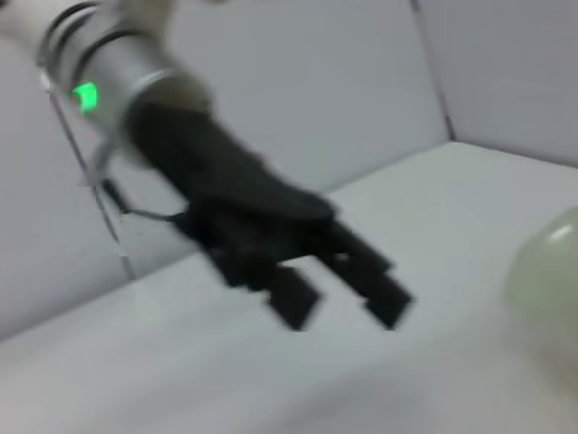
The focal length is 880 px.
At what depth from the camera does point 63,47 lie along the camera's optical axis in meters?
0.503

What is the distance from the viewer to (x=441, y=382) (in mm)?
573

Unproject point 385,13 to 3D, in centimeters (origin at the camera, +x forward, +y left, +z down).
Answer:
(97.3, -10.6, -22.4)

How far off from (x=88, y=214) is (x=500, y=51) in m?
0.447

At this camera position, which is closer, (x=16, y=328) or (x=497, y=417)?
(x=497, y=417)

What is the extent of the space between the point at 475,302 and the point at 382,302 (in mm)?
216

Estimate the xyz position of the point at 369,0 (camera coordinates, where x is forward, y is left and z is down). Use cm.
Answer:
(96.2, -8.7, -23.6)

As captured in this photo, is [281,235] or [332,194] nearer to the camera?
[281,235]

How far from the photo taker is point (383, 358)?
2.052 ft

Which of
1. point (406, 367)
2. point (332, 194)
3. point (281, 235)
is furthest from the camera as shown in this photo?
point (332, 194)

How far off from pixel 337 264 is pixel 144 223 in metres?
0.505

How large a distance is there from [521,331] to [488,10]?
0.371 meters

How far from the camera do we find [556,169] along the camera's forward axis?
0.853 m

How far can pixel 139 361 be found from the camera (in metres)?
0.753

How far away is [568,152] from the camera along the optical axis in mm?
832

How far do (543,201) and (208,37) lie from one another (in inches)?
14.87

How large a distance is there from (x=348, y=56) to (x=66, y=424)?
1.646 feet

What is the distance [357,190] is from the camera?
987mm

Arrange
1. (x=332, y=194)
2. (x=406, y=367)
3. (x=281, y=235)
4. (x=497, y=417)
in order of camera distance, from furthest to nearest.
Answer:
(x=332, y=194)
(x=406, y=367)
(x=497, y=417)
(x=281, y=235)

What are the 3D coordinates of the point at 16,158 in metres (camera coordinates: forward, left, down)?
(0.878, 0.270, -0.059)

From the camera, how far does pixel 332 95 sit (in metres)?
0.977

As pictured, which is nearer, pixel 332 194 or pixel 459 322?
pixel 459 322

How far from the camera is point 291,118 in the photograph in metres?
0.969
